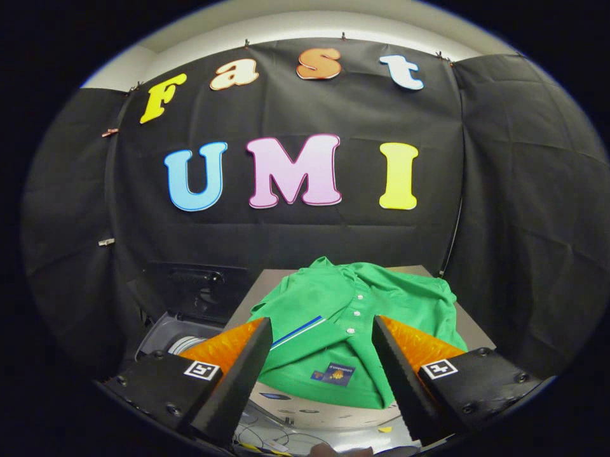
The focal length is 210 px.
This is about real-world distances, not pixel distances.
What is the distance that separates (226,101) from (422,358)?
3.409ft

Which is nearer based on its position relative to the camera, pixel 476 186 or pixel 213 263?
pixel 476 186

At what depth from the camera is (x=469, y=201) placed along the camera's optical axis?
2.251 ft

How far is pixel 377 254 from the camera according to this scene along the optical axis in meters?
0.839

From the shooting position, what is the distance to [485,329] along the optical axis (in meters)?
0.520

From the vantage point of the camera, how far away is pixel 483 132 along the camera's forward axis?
0.535 metres

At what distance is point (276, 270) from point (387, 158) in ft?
2.089

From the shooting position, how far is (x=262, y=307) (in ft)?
0.918

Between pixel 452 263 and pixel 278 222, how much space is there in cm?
82.2

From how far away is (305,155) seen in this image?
0.754 metres

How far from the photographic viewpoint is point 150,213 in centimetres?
83.1

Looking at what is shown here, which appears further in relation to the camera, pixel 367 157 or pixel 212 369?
pixel 367 157

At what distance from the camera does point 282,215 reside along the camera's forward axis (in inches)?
32.18

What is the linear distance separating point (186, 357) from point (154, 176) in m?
1.047

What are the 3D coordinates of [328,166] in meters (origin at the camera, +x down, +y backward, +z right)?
(-0.272, -0.760, 0.087)

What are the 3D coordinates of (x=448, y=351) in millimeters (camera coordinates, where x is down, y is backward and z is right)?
(73, -69, 73)

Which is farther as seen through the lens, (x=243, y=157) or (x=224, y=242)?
(x=224, y=242)
